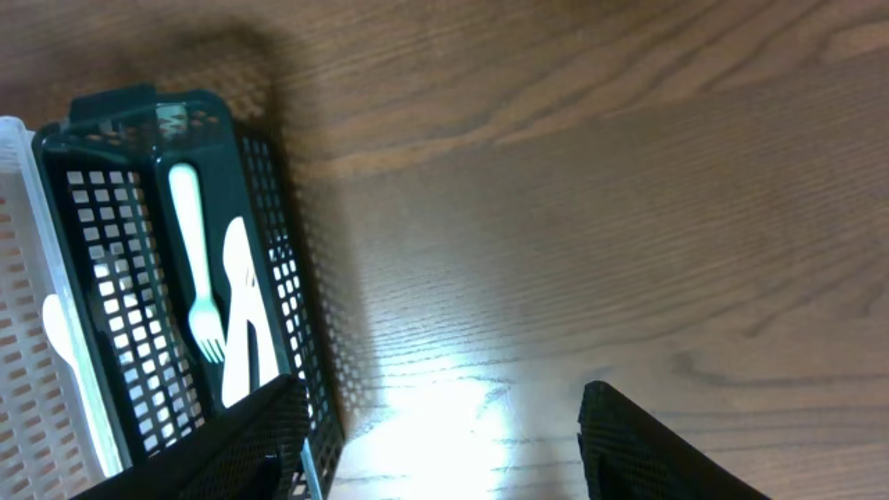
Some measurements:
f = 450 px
(1) In this picture, the fork at pixel x=204, y=321 is left of the gripper or right?
Solution: left
(2) Guess how far the fork at pixel x=204, y=321 is from the lens. I need it in centimetres. Leave out the unit.
Solution: 34.8
